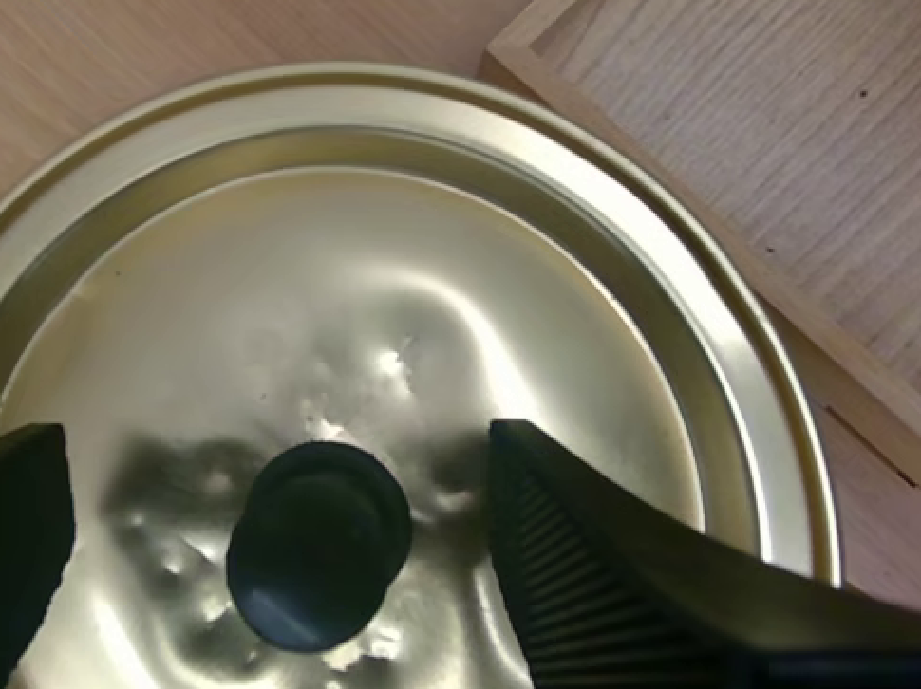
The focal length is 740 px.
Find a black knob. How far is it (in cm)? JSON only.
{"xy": [319, 545], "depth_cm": 10.1}
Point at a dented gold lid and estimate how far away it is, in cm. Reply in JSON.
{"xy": [304, 293], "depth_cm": 13.6}
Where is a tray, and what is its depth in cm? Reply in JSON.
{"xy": [800, 63], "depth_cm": 20.1}
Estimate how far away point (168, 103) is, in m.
0.139
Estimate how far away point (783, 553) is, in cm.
12.3
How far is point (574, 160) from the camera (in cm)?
13.6
